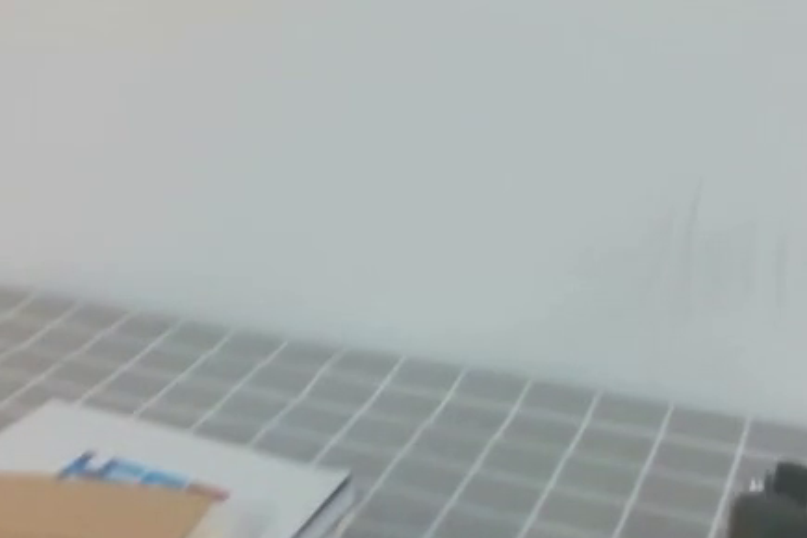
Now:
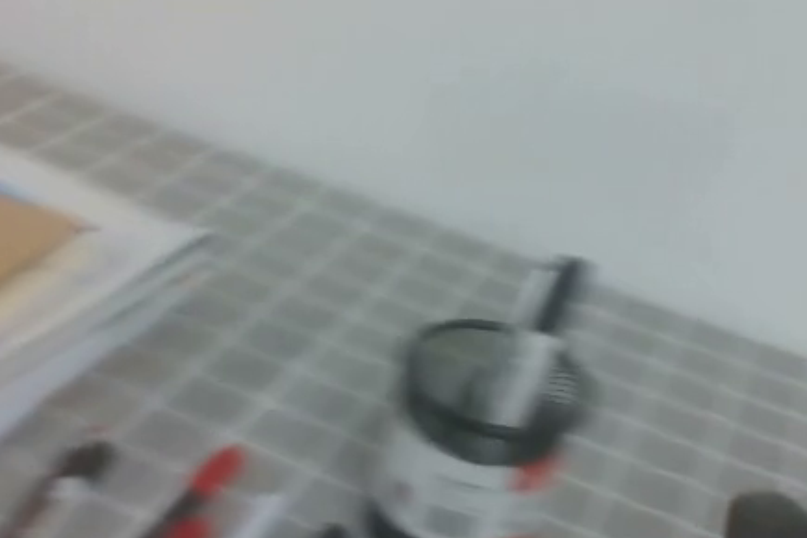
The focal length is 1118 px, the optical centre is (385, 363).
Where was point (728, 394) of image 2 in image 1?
out of view
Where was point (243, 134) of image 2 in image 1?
[369, 332]
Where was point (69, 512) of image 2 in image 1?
out of view
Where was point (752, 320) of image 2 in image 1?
out of view
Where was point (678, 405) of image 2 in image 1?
out of view
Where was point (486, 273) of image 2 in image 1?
[666, 436]
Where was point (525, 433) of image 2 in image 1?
out of view
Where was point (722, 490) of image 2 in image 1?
out of view
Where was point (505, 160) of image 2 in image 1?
[660, 308]
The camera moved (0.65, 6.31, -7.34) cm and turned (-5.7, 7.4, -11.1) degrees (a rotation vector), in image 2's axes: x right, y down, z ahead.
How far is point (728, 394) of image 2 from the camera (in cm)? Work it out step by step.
Same point in image 1: out of view, so can't triangulate
Depth ≈ 71.0 cm
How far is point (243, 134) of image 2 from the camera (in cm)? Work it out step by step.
Same point in image 1: (369, 332)
Lens distortion: small
Without the rotation = (369, 332) rotated by (5.7, -7.4, 11.1) degrees = (241, 203)
Disparity in y = 203 - 134 = 69 px
Pixels from centre = 203 - 363 = -160 px
Depth = (focal length · move down - pixels from centre · move ahead) / disparity = (1118 · 6.31 - (-160) · (-7.34)) / 69 = (7054.58 - 1174.4) / 69 = 5880.18 / 69 = 85.2 cm
